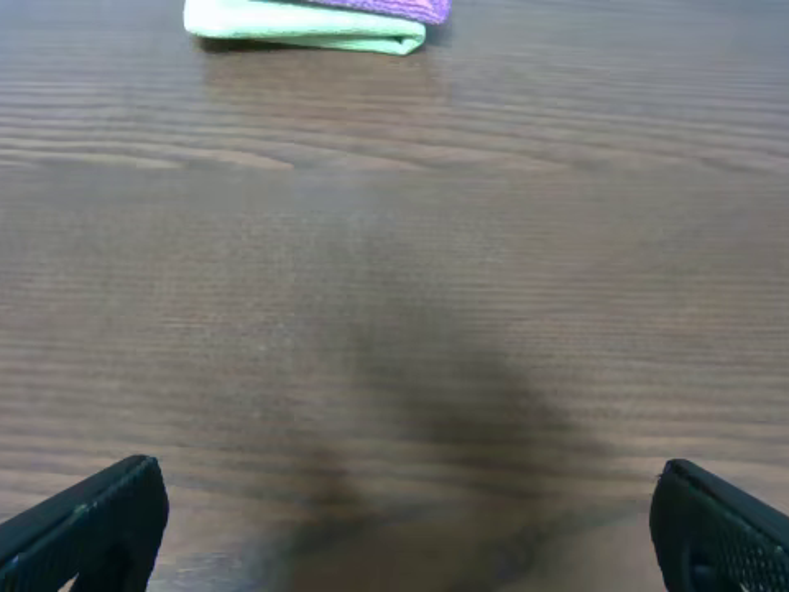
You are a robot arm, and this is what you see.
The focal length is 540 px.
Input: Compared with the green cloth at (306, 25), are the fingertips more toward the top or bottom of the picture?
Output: bottom
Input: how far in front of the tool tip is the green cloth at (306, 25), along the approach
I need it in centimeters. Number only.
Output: 31.1
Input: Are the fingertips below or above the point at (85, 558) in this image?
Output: above
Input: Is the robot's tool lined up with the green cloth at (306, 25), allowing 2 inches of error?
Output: no
